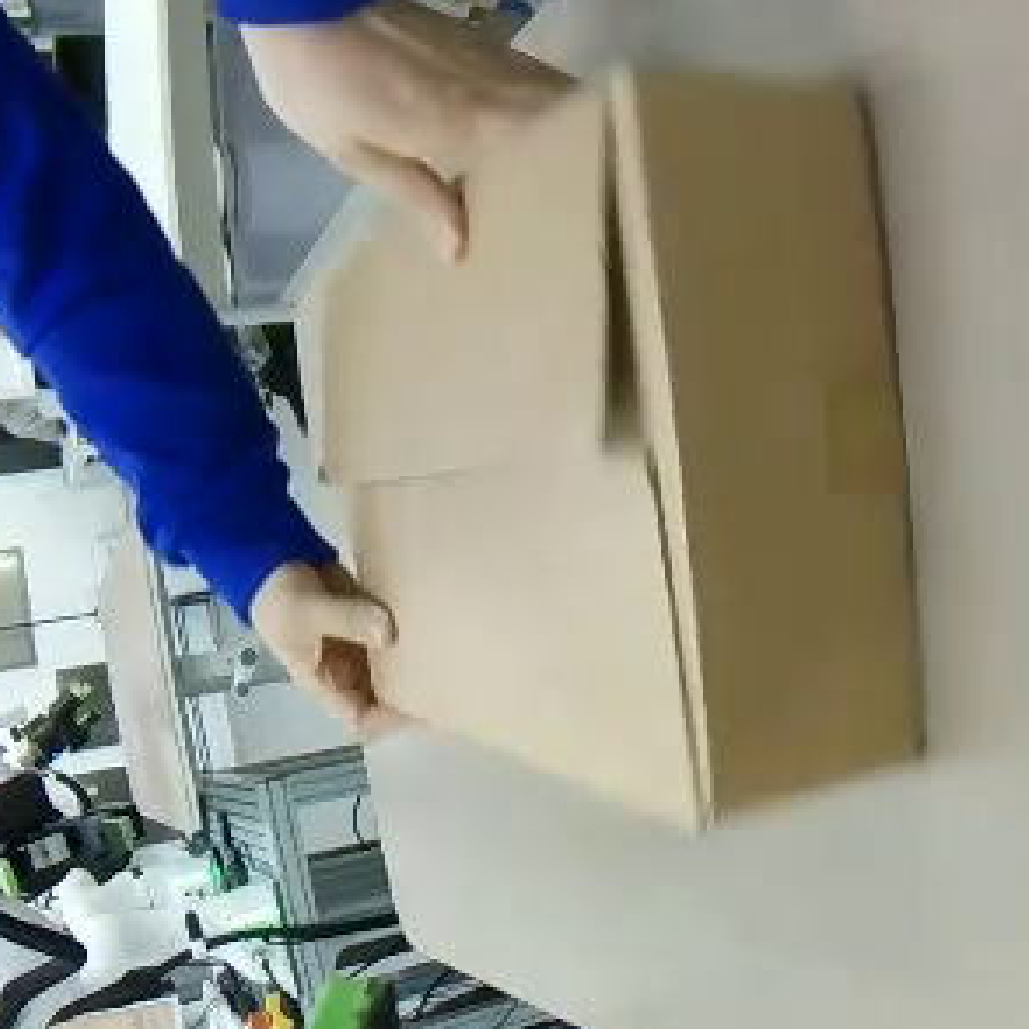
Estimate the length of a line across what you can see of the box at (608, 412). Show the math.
Real size: about 25.0 cm
Edges: (575, 100), (652, 813)
Size in pixels = sqrt((652 - 575)^2 + (813 - 100)^2) = 717 px
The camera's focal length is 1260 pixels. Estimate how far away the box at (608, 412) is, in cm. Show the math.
Depth = focal length * real size / size in pixels = 1260 * 25.0 / 717 = 43.9 cm
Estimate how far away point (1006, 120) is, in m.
0.380
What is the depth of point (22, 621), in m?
4.776
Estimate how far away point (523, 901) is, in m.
0.836
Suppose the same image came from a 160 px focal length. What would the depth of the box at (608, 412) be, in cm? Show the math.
Depth = focal length * real size / size in pixels = 160 * 25.0 / 717 = 5.6 cm
